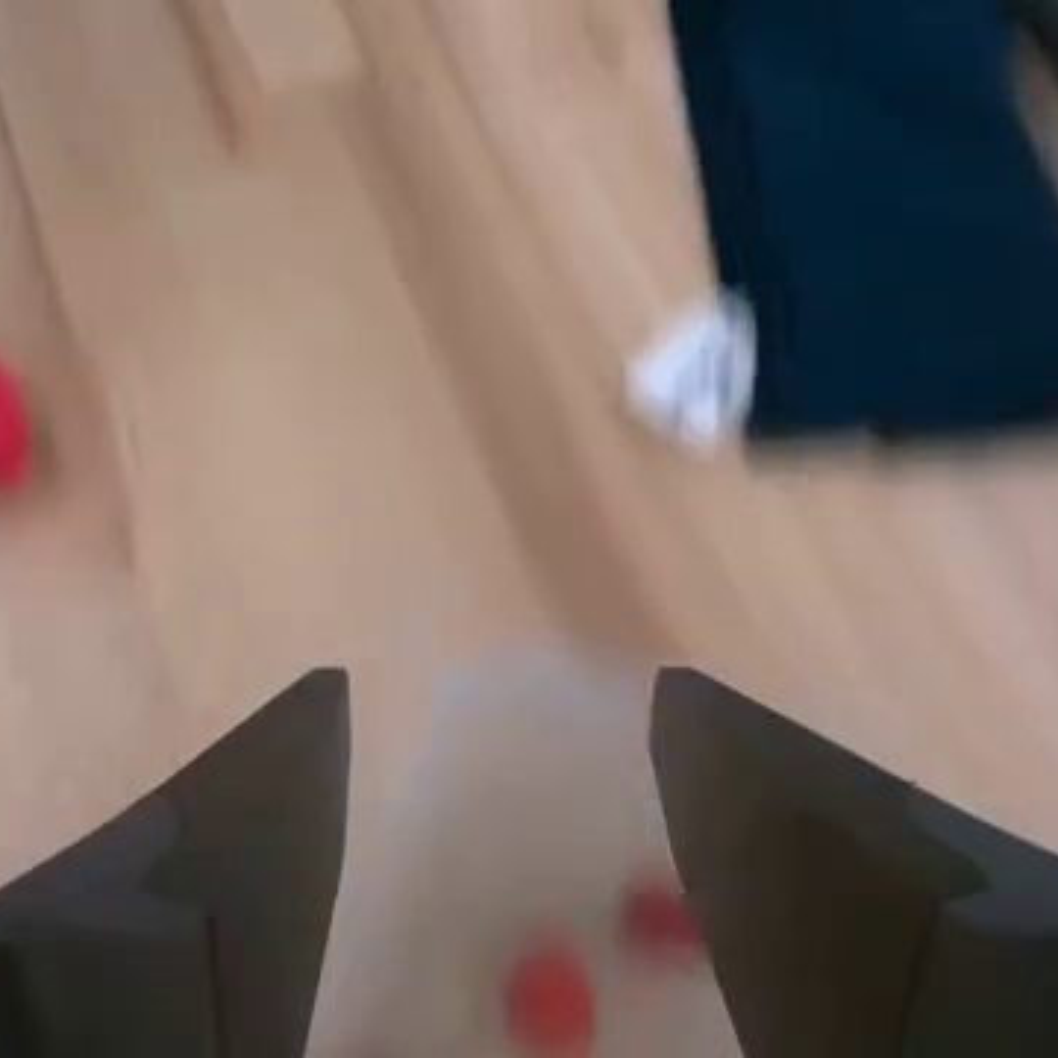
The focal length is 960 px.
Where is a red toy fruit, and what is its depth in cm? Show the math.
Pixel: (545, 988)
Endpoints: (506, 999), (595, 999)
Size in the image = 595 - 506 = 89 px
Real size ≈ 2.3 cm
Depth = focal length * real size / size in the image = 960 * 2.3 / 89 = 24.8 cm
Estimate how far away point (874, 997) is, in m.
0.065
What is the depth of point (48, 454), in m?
0.300
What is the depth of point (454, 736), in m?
0.272
